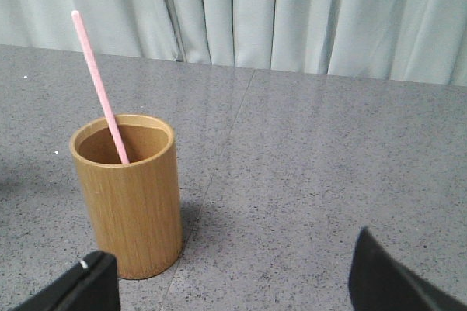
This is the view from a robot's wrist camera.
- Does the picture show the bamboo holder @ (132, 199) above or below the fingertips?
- Above.
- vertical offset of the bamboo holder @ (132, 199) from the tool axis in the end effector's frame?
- Down by 5.6 centimetres.
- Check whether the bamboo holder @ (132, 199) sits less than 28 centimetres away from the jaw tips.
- Yes.
